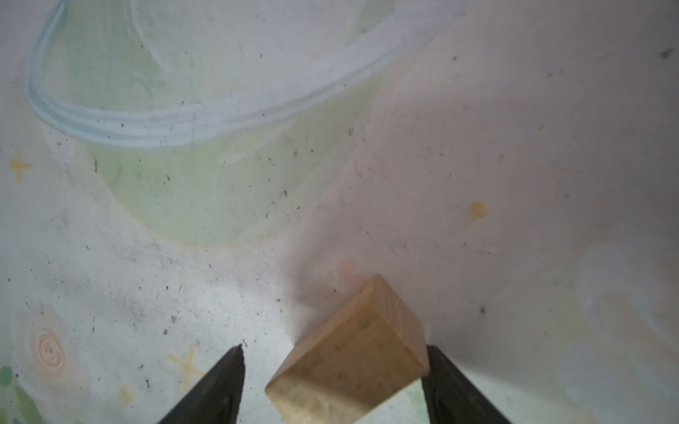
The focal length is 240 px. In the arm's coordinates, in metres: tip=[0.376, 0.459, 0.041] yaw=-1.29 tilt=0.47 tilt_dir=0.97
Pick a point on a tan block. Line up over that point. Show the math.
Tan block: at (359, 358)
Going straight down, the gripper lands at: (330, 359)
Offset right in the image ≈ 0.012 m
Offset up in the image ≈ 0.003 m
Image right, in the arm's axes = (cos(yaw), sin(yaw)) = (cos(-1.29), sin(-1.29)) = (0.277, -0.961)
Image up, in the arm's axes = (-sin(yaw), cos(yaw)) = (0.961, 0.277)
Move = offset right × image right + offset up × image up = 0.012 × (0.277, -0.961) + 0.003 × (0.961, 0.277) = (0.006, -0.011) m
Goal = tip + move = (0.376, 0.459) + (0.006, -0.011) = (0.382, 0.448) m
Length of the move = √(0.006² + (-0.011)²) = 0.013 m
Lined up to begin with (within 0.02 m)? 0.013 < 0.02, so yes
